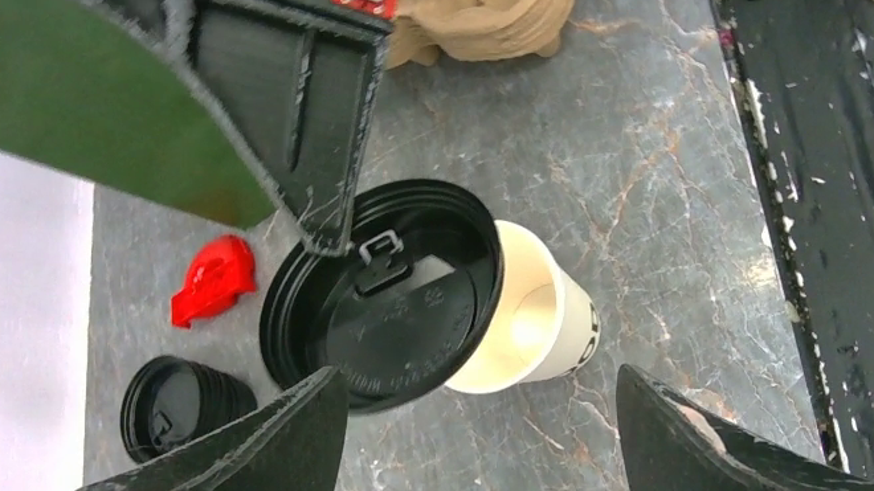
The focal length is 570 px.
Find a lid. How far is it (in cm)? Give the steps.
Pixel: (378, 312)
Endpoints: (284, 387), (489, 214)
Size in the image = √((489 - 284)² + (387 - 214)²) = 268 px
Real size ≈ 9.0 cm
Distance = focal length × real size / size in the image = 570 × 9.0 / 268 = 19.1 cm
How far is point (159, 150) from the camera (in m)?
0.42
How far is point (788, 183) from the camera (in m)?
0.33
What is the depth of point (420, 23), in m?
0.38
